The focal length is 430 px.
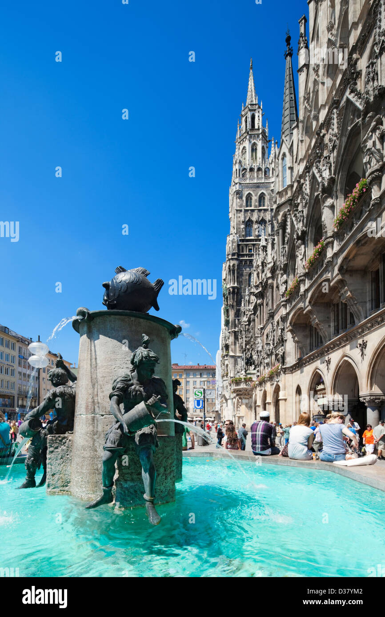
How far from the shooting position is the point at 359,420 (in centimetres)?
2275

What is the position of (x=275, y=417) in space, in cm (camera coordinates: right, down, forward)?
(801, 1053, 4125)

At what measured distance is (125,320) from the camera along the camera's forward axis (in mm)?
6551

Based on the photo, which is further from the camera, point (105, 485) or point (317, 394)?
point (317, 394)

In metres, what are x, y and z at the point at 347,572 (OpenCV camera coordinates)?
(1.42, 2.42, 3.92)

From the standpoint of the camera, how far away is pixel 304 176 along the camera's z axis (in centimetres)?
2762

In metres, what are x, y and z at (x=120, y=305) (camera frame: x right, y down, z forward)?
(-1.16, -0.05, 6.95)

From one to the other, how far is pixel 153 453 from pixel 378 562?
8.95 feet

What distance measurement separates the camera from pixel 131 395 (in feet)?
18.1

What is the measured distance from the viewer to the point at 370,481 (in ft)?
25.0

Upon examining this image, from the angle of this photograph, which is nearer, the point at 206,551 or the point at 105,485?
the point at 206,551

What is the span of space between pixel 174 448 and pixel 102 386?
141 centimetres

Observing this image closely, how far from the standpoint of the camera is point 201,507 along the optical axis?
6195 mm

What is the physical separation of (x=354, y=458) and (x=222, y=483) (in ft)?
11.8

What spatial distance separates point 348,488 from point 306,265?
18.8 meters

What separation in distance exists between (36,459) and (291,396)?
25978mm

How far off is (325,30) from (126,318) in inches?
996

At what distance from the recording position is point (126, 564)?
3.97m

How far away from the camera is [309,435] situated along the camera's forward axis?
37.1ft

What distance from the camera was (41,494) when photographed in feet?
22.9

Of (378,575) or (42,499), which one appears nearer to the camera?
(378,575)
